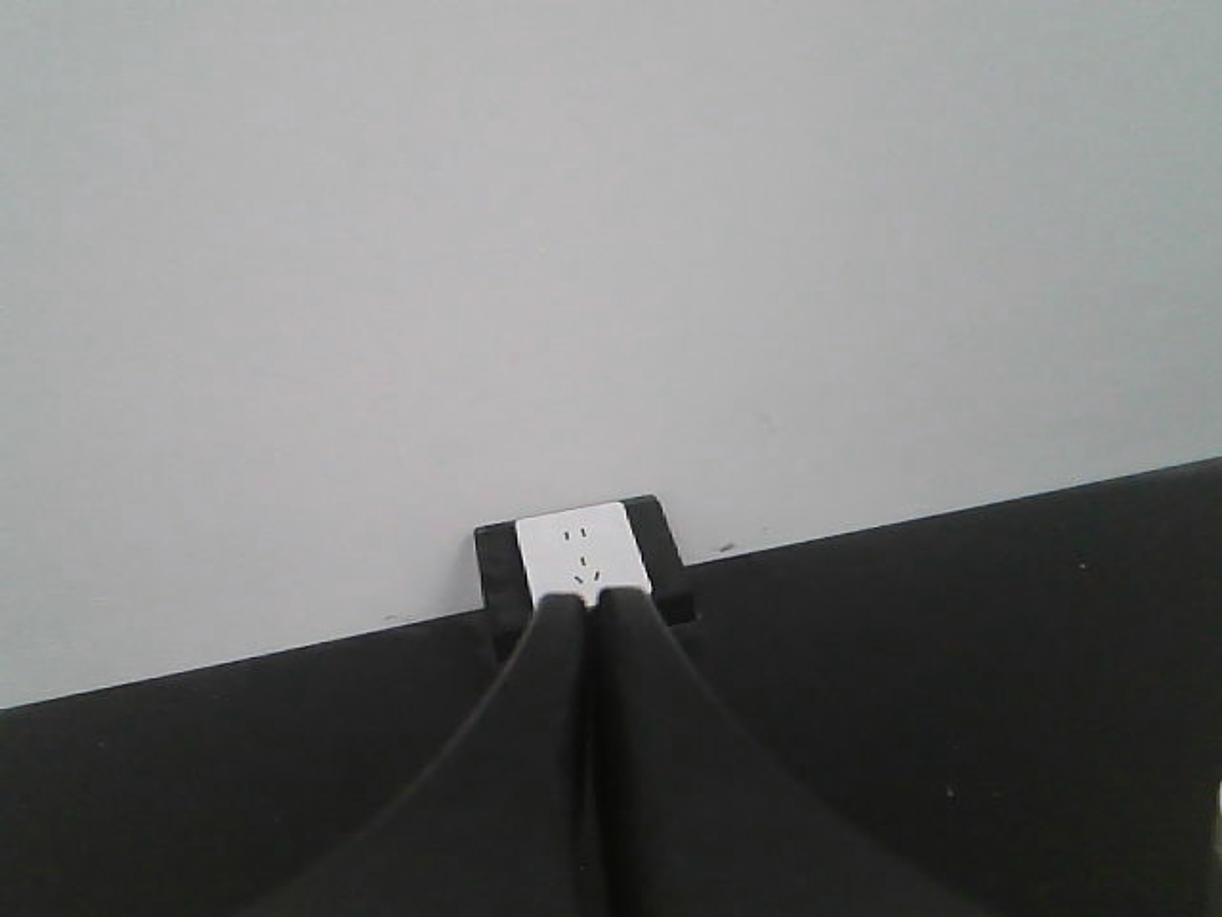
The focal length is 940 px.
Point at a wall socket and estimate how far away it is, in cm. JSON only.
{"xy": [577, 554], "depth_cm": 69.4}
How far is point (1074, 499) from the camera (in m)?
0.797
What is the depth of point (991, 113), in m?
0.721
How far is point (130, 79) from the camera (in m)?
0.592
